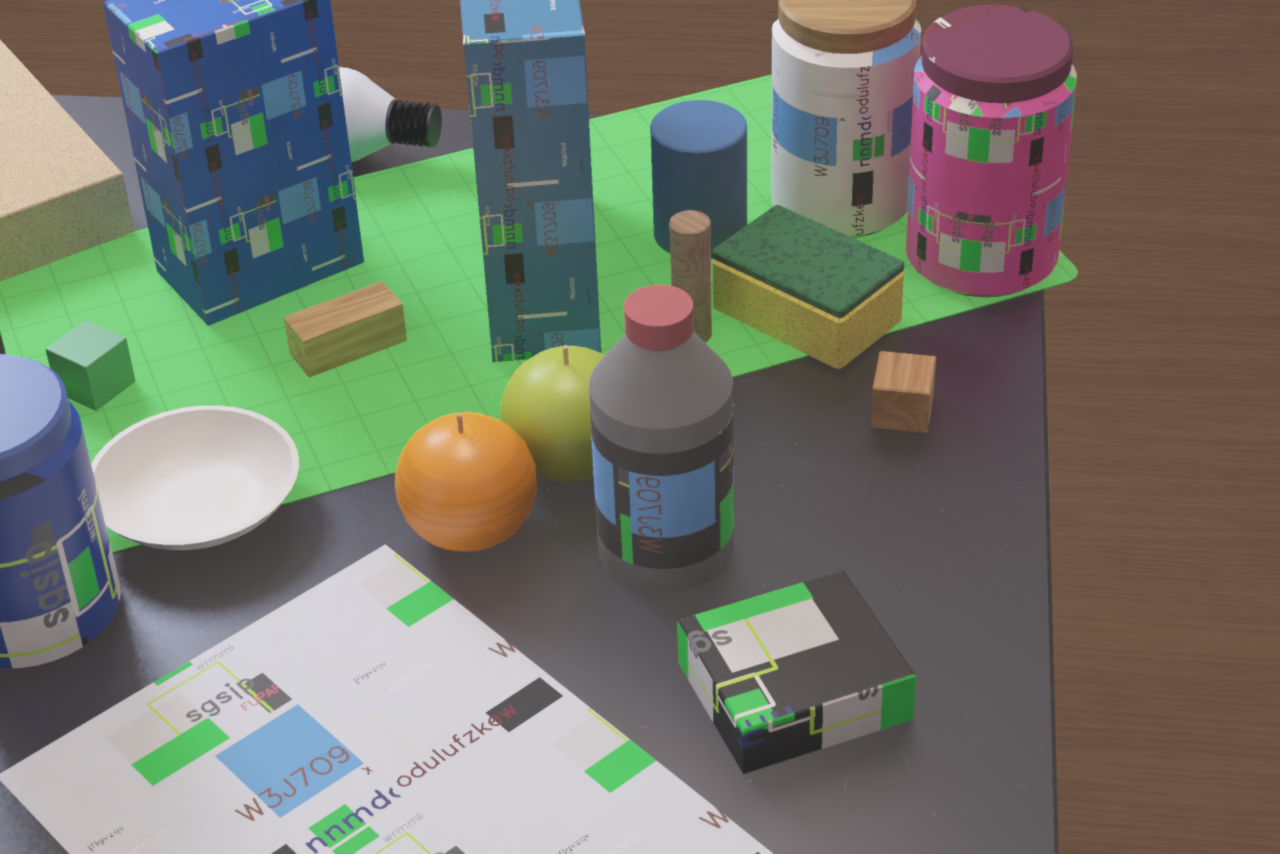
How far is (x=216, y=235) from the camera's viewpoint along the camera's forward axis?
48.03 inches

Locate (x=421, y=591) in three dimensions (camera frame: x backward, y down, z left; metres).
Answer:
(-1.087, 0.076, 0.101)

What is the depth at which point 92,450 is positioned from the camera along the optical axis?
1.17 metres

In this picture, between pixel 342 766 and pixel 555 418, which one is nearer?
pixel 342 766

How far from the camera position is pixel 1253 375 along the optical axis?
2311 mm

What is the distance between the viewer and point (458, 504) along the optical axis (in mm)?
1068

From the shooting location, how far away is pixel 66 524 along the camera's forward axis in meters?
1.02

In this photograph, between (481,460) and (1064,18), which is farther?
(1064,18)

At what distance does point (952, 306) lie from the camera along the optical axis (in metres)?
1.24

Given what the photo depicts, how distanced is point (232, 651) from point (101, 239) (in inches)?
13.46

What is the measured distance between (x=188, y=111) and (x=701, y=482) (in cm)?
33.5

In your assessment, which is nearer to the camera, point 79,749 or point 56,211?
point 79,749

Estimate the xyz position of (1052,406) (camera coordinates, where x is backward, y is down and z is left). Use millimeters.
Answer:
(-2284, -20, -401)

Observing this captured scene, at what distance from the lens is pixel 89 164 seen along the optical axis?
130.1 cm

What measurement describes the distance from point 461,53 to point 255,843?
6.431 feet

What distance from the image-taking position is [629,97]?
274.3 cm

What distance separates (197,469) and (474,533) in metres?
0.16
